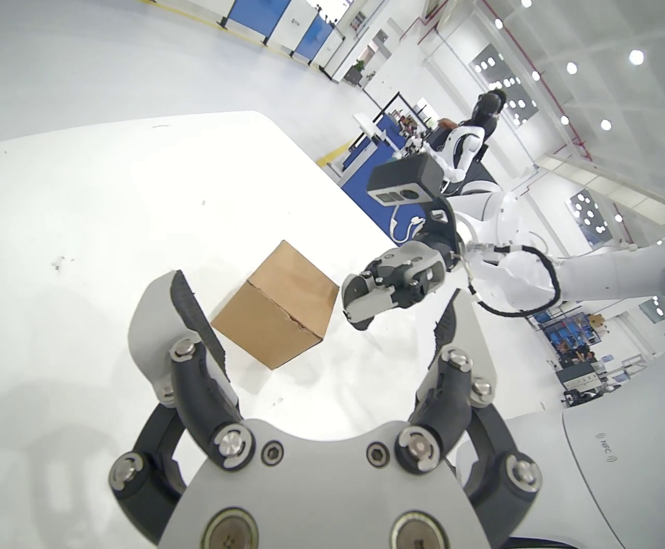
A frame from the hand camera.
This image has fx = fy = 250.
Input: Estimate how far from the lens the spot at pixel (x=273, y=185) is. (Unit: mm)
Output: 466 millimeters.
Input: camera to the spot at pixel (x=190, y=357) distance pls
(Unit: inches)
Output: 2.8 inches.
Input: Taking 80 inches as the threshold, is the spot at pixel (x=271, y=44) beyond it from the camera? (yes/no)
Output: Yes.
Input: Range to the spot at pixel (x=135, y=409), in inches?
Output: 6.6 inches.
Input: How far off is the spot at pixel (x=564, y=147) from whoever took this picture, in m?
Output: 5.732 meters.
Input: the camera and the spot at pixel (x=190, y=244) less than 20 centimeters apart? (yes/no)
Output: No.
